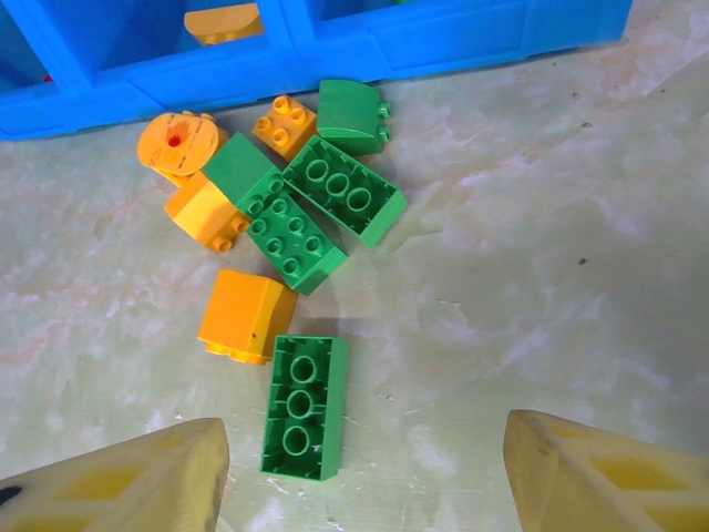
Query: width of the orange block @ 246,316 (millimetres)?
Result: 42
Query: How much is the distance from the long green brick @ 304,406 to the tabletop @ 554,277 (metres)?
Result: 0.133
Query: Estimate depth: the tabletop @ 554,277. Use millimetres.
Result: 200
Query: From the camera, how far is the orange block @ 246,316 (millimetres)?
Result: 211
